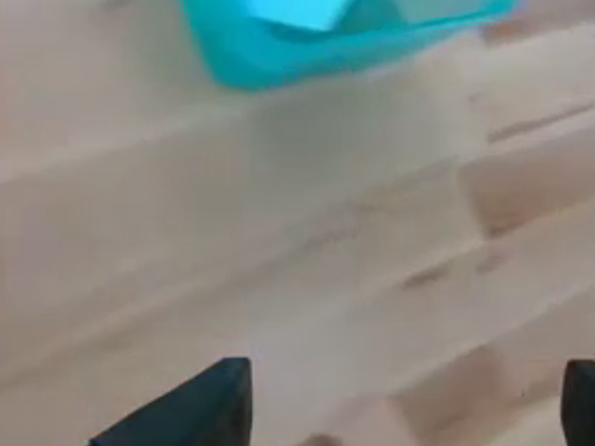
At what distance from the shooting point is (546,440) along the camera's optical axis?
1.073 feet

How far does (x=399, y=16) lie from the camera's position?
334mm

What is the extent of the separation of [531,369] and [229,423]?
274 mm

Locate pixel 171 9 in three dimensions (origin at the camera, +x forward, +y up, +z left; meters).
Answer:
(0.292, 0.085, 0.050)

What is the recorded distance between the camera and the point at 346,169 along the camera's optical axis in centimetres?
31.1

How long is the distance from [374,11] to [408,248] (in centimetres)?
11.1

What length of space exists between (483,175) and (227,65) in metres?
0.14

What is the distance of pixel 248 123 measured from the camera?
0.30 m

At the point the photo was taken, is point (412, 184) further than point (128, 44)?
Yes

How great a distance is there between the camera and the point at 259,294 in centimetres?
28.4

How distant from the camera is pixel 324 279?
0.30 metres

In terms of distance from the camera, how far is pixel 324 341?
0.955 ft

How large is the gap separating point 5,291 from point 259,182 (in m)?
0.10

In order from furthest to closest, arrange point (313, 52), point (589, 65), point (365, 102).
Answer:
1. point (589, 65)
2. point (365, 102)
3. point (313, 52)

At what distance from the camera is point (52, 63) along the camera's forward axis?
27.0cm

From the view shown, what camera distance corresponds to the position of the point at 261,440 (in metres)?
0.27

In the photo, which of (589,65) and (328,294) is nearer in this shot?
(328,294)

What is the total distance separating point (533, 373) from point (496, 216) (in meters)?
0.08

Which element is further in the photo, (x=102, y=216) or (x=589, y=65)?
(x=589, y=65)

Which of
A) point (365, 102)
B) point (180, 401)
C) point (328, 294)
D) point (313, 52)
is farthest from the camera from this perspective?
point (365, 102)

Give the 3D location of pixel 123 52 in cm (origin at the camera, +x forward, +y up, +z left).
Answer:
(28.2, 6.5, 6.6)

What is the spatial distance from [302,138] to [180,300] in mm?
88

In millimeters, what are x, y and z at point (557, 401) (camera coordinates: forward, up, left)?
(333, -89, -130)
